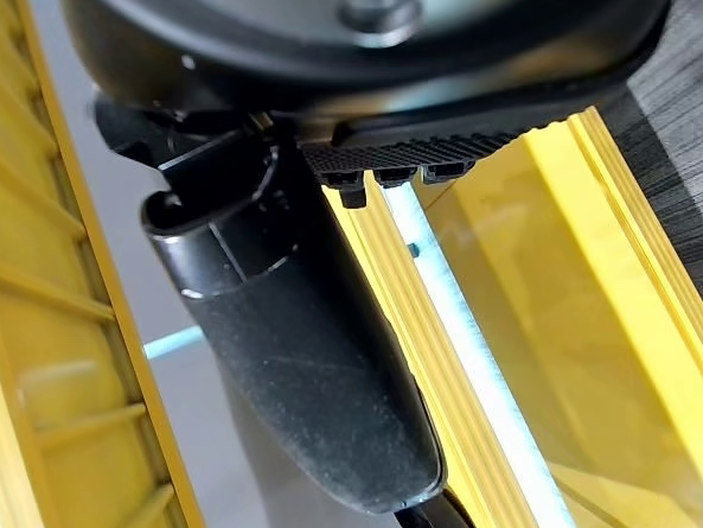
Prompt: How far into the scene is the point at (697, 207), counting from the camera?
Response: About 59.9 cm from the camera.

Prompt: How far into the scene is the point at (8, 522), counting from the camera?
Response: About 28.3 cm from the camera.

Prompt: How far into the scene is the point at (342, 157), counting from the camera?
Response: About 7.8 cm from the camera.

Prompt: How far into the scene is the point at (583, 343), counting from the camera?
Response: About 64.1 cm from the camera.

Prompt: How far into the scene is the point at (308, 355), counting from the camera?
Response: About 6.4 cm from the camera.

